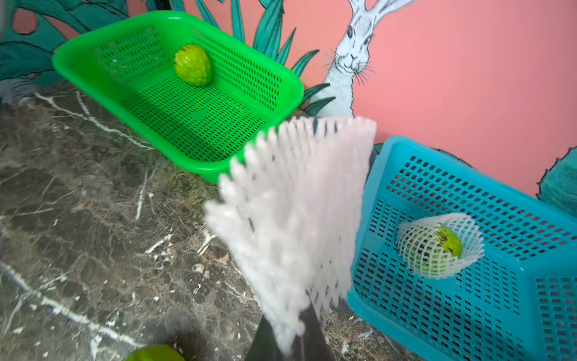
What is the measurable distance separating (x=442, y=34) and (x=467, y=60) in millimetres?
51

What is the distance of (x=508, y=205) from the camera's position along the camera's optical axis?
1.016ft

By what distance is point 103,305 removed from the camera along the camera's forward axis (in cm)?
25.7

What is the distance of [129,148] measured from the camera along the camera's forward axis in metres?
0.371

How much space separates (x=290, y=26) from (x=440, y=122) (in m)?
0.334

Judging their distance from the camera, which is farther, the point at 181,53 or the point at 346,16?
the point at 181,53

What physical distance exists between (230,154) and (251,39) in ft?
0.911

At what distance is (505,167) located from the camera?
0.349m

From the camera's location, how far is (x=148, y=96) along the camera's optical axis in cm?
43.0

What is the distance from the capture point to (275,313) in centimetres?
7.4

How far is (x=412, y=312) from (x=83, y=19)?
833 millimetres

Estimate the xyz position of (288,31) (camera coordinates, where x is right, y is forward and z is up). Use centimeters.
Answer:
(0.6, 41.6, 29.5)

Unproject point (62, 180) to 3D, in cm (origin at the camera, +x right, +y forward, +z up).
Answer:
(-35.9, 32.5, 0.7)

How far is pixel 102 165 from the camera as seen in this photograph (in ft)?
1.142

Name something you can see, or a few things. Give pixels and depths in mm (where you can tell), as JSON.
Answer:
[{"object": "blue basket", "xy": [468, 312], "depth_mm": 309}, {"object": "net", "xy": [297, 219]}]

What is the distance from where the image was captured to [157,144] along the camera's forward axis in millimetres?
267

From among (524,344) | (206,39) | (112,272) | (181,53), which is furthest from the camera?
(206,39)

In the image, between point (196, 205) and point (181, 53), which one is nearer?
point (196, 205)
